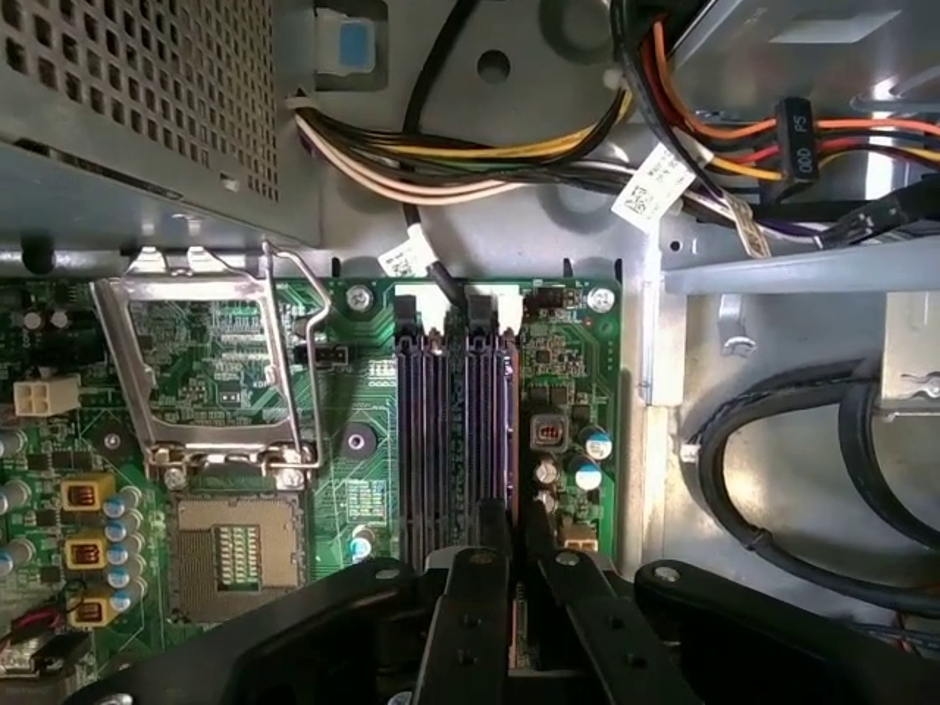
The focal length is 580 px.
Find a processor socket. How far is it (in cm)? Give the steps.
Location: (237, 545)
Edges: (170, 560), (301, 556)
Span in the image = sqrt((301 - 170)^2 + (560 - 556)^2) = 131 px
True span ≈ 4.0 cm
Depth = focal length * true span / span in the image = 580 * 4.0 / 131 = 17.7 cm
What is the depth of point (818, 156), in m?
0.152
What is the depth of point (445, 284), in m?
0.166
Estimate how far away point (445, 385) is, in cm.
16.4
